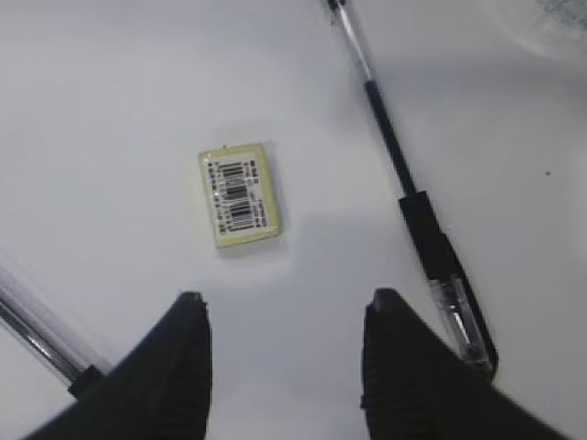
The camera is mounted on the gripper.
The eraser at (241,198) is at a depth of 195 millimeters.
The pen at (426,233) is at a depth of 208 millimeters.
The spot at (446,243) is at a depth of 209 millimeters.
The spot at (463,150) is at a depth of 220 millimeters.
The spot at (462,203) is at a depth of 218 millimeters.
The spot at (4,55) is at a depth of 202 millimeters.
